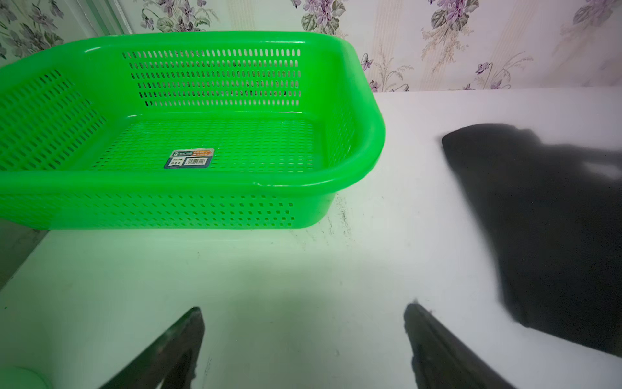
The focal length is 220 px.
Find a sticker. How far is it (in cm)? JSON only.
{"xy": [191, 157], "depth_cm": 27.8}
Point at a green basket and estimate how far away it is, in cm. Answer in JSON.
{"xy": [269, 98], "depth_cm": 32.2}
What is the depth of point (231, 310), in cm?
16.7
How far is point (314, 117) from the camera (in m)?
0.325
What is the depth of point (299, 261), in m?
0.191
